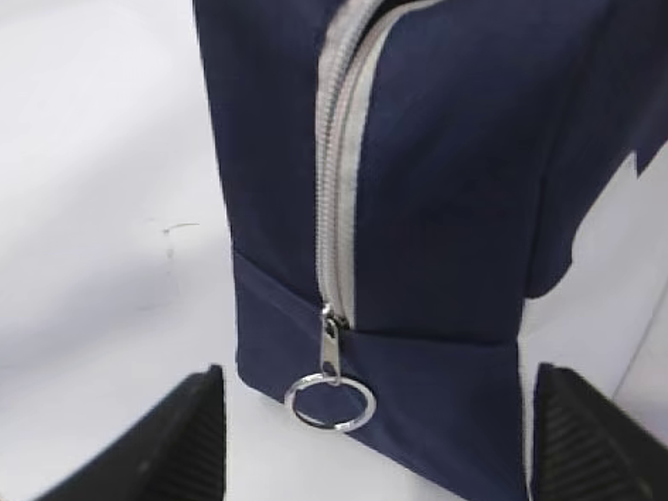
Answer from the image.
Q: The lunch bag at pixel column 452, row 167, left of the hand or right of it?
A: right
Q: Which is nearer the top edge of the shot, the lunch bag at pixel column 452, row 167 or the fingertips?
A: the lunch bag at pixel column 452, row 167
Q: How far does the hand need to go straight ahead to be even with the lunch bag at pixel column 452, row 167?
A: about 0.060 m
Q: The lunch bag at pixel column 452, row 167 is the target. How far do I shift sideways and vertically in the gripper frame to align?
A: 0.019 m to the right / 0.027 m up
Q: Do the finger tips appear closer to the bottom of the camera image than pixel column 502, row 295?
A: yes
